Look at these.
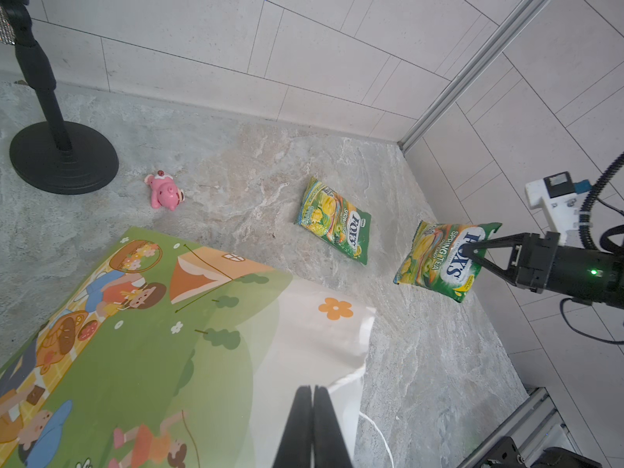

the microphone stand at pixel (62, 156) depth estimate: 14.2 inches
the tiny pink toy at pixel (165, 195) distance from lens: 15.6 inches
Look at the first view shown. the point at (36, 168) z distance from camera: 13.5 inches
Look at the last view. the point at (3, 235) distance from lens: 11.9 inches
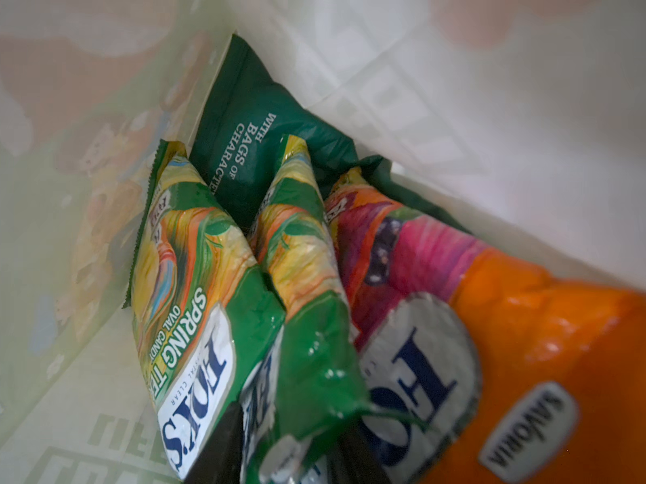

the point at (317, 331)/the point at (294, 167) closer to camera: the point at (317, 331)
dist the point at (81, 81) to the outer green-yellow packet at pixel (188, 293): 3.2 inches
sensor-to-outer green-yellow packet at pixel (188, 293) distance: 4.7 inches
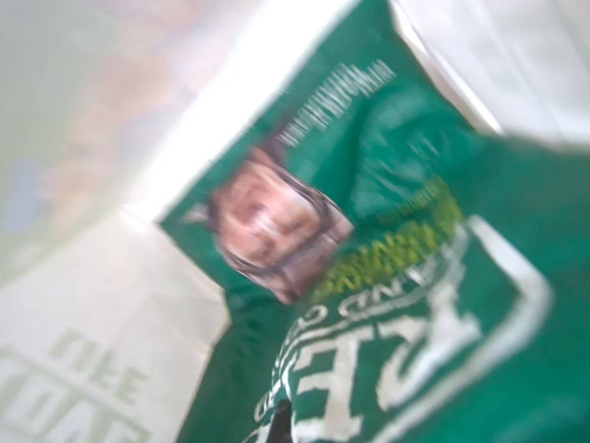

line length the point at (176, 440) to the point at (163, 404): 0.7 inches
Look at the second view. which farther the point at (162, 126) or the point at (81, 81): the point at (162, 126)
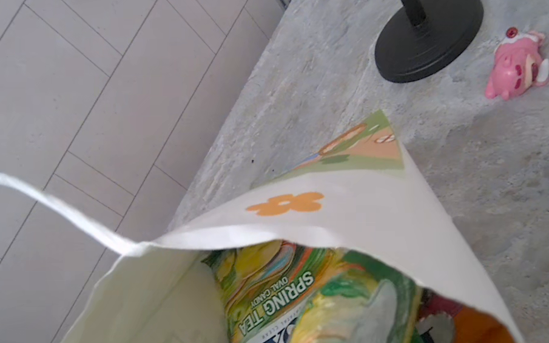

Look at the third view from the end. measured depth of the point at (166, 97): 5.1 inches
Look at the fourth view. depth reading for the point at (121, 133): 26.0 inches
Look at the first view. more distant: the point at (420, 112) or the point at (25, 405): the point at (420, 112)
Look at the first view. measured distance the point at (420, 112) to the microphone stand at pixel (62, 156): 32.5 inches
